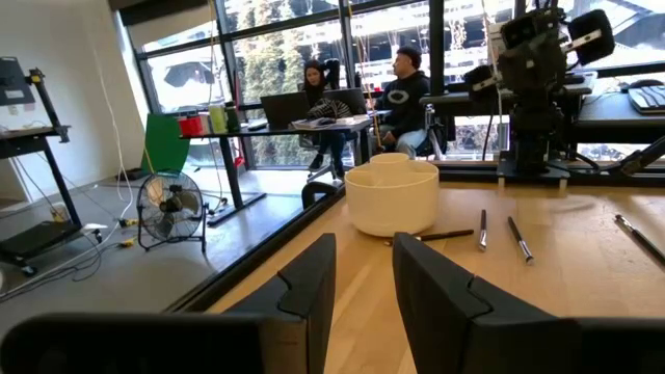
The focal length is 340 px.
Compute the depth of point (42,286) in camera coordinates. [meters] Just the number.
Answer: 2.212
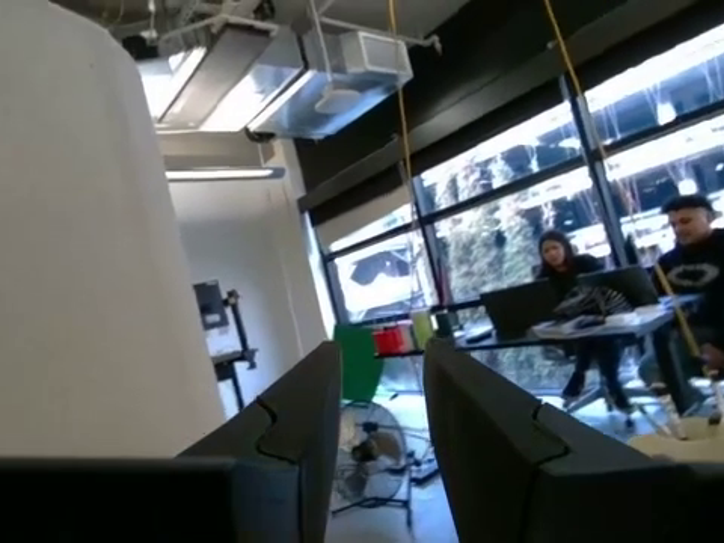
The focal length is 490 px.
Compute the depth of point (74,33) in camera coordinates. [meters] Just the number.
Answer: 0.150
